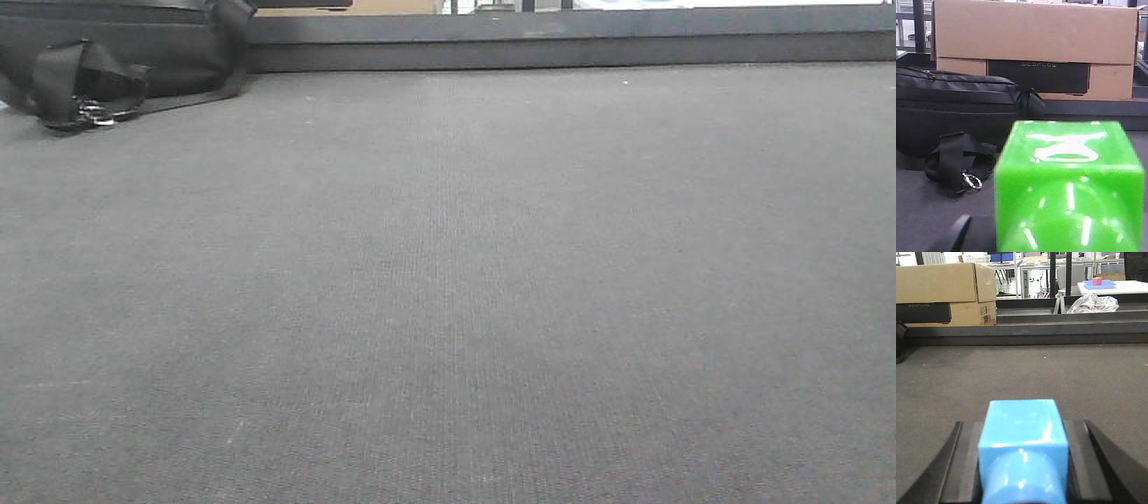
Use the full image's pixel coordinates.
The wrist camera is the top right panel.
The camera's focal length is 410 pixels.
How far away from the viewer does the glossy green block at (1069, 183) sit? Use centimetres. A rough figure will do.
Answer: About 8 centimetres
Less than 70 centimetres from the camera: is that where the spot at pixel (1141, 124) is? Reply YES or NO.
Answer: NO
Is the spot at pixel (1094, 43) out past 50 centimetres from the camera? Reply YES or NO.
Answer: YES
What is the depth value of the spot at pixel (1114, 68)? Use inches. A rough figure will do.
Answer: About 37 inches
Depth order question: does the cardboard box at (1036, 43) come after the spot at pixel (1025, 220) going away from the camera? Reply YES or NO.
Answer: YES
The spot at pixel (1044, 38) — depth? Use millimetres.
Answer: About 919 millimetres
